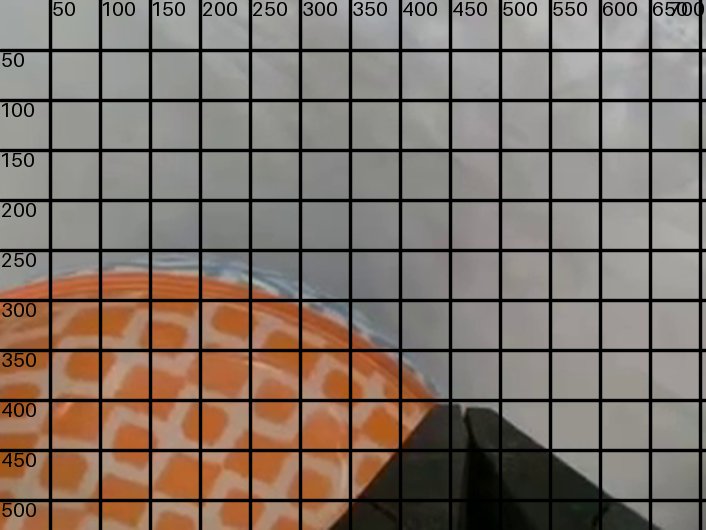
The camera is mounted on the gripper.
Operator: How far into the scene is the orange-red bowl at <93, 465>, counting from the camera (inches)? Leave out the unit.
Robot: 6.4
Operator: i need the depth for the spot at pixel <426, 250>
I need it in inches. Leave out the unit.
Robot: 6.6
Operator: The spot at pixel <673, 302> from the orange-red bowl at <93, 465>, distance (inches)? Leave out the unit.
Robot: 5.5
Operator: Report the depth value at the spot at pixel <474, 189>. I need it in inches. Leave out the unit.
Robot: 6.5
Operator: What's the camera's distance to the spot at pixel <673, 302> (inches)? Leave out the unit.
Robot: 6.8
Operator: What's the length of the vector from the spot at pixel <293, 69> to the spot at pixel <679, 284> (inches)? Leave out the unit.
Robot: 4.0
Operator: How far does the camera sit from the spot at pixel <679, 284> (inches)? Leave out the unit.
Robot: 6.8
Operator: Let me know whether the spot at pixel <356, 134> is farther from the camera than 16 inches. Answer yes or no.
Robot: No.
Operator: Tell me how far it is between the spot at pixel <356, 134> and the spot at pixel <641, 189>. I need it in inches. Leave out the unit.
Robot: 2.6
